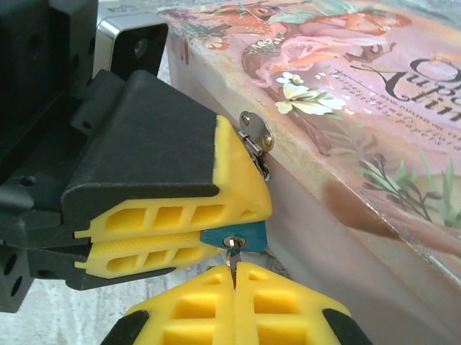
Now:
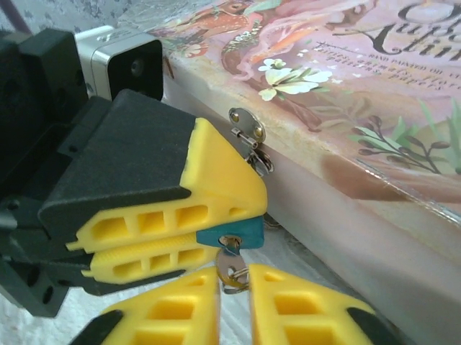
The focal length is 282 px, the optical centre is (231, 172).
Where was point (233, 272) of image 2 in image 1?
moved
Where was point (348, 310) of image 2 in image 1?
on the gripper
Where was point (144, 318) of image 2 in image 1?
on the gripper
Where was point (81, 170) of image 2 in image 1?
moved
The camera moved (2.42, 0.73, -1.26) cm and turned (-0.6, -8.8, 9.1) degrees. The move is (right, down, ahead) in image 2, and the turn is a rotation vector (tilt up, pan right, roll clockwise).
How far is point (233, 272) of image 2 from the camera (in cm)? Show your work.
Same point in image 1: it moved, so can't triangulate
Depth by eye ~ 9.3 cm
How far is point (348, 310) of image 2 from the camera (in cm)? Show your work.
Same point in image 1: it moves with the camera, so can't triangulate
Depth by eye ~ 6.3 cm
